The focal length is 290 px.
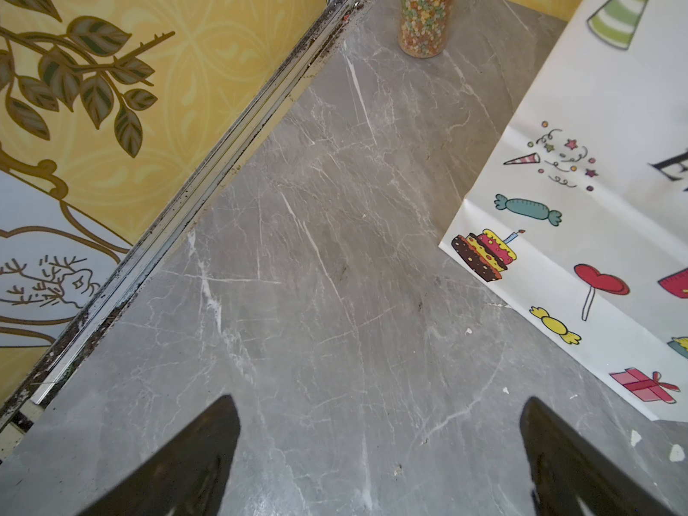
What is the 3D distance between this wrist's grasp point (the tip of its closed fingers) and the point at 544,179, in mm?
140

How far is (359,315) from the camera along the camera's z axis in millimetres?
259

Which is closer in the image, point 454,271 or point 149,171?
point 454,271

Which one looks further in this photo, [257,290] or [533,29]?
[533,29]

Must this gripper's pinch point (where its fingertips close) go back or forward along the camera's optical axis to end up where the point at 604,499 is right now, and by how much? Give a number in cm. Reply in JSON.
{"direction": "back", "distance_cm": 4.0}

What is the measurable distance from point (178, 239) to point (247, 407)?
0.561 feet

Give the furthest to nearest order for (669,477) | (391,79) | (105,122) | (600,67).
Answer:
(391,79) > (105,122) > (669,477) > (600,67)

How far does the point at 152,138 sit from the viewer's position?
321 mm

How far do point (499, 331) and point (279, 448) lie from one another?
0.20m

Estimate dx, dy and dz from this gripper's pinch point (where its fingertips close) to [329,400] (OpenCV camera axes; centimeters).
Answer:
(-2.0, 6.1, 14.4)

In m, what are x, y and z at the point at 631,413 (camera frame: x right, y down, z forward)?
(0.226, 0.115, 0.208)

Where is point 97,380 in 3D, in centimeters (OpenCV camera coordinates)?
(-20.7, 9.7, 27.1)

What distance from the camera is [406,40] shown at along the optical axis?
0.34 m

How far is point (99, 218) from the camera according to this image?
0.31m

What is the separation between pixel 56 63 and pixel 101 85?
0.03 meters

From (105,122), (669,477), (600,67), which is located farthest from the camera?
(105,122)

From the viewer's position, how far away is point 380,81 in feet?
1.13

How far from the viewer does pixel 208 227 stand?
307 mm

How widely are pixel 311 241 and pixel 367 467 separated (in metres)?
0.18

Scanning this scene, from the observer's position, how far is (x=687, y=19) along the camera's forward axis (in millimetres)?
75

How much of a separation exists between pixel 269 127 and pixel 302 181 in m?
0.10

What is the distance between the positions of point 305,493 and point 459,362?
0.494ft

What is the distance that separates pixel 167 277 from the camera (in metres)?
0.29

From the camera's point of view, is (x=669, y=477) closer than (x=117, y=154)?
Yes

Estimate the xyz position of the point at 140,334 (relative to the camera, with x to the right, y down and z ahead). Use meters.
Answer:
(-0.180, 0.064, 0.280)

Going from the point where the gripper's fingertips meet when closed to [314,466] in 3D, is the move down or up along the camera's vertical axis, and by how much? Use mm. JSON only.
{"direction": "down", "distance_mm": 101}

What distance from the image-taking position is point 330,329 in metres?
0.26
